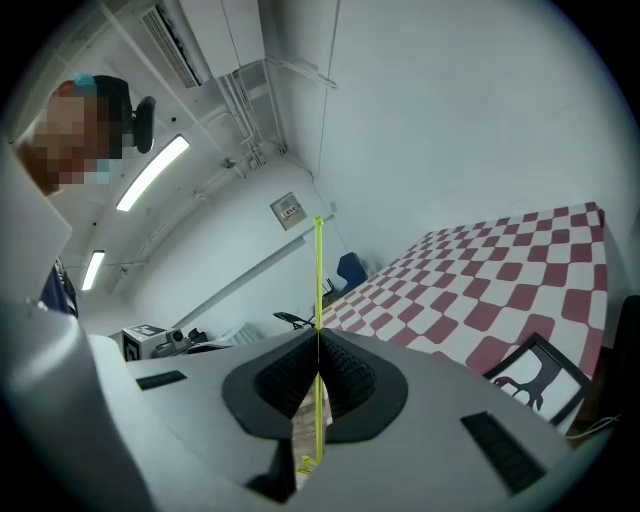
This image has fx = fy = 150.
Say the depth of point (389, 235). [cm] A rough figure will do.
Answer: Close to 157 cm.
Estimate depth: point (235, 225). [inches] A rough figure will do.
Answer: 100 in.
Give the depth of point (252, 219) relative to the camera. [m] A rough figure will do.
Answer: Roughly 2.57 m from the viewpoint.
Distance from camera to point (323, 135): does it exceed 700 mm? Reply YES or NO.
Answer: YES.
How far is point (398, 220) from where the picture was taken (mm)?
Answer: 1268 mm from the camera.
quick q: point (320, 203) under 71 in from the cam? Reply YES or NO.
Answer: NO.
